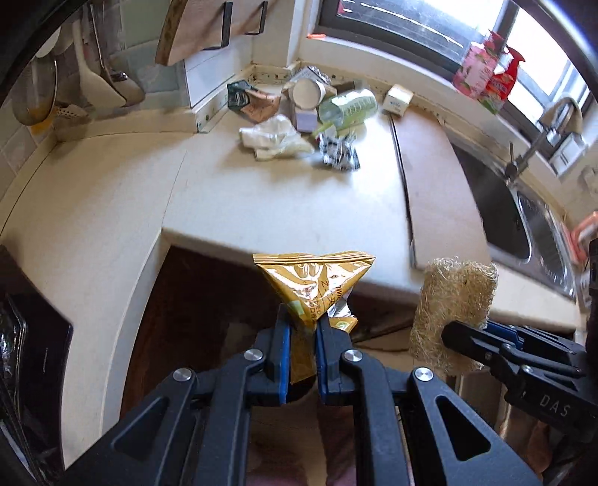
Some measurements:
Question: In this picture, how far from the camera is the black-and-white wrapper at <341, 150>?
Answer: 29.4 cm.

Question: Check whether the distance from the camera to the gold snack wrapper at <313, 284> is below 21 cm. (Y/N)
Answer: Y.

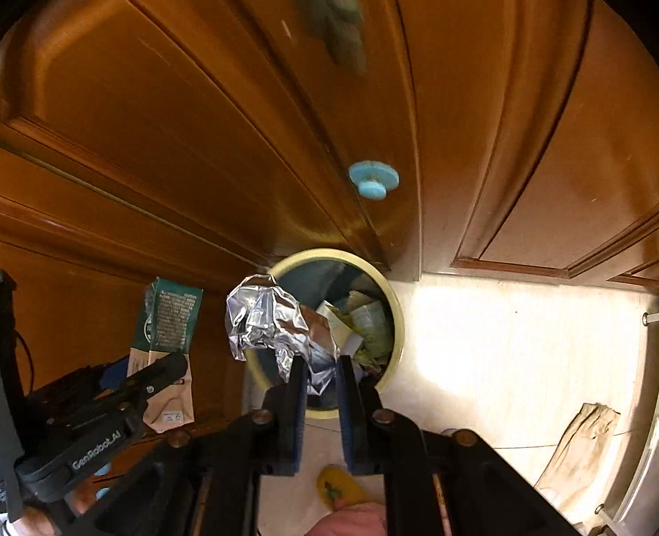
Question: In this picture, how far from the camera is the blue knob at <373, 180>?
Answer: 18.5 cm.

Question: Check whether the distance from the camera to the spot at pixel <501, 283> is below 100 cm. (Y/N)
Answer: Y.

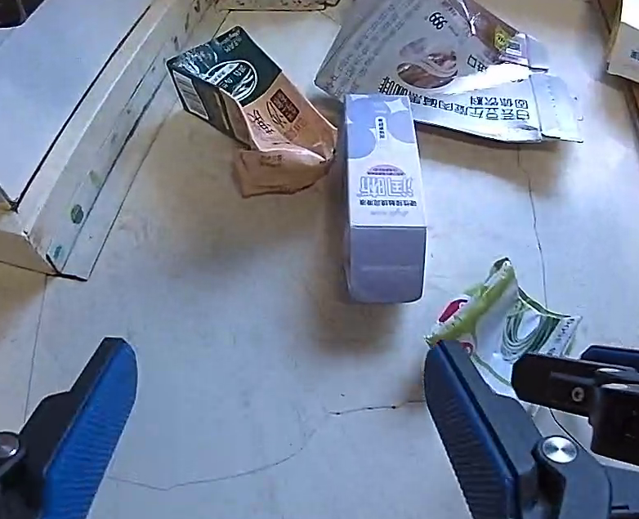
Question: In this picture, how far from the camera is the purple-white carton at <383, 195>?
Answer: 22.8 cm.

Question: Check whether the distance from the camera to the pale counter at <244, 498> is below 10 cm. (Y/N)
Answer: N.

